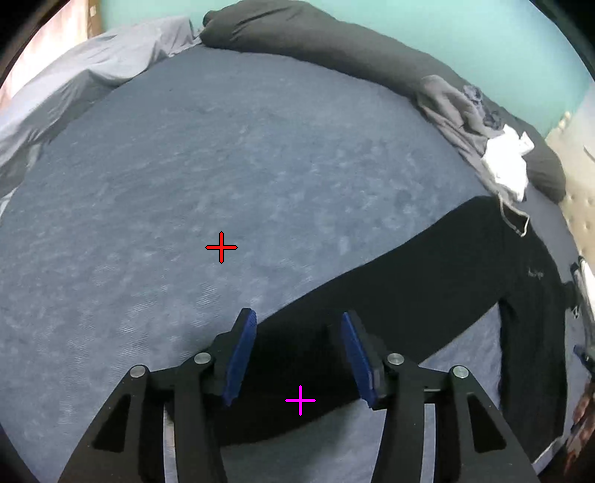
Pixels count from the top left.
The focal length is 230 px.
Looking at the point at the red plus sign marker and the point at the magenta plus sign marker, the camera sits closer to the point at the magenta plus sign marker.
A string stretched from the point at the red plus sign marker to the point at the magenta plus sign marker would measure 0.136 m.
